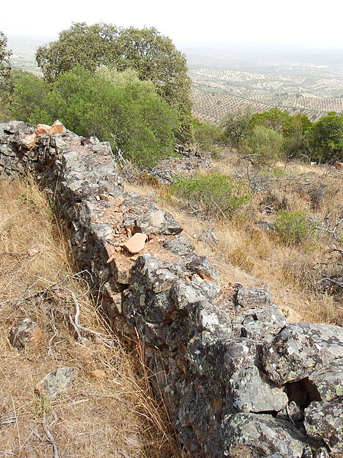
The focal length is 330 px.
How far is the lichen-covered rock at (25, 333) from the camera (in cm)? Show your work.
Endpoints: (9, 334), (41, 334)
True size ≈ 30.3 cm
Size in pixels = 41 - 9 = 32 px
Depth = focal length × true size / size in pixels = 330 × 30.3 / 32 = 312.5 cm
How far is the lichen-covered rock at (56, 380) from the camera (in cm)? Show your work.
Endpoints: (39, 395), (74, 367)
True size ≈ 36.7 cm
Size in pixels = √((74 - 39)² + (395 - 367)²) = 45 px
Depth = focal length × true size / size in pixels = 330 × 36.7 / 45 = 269.1 cm
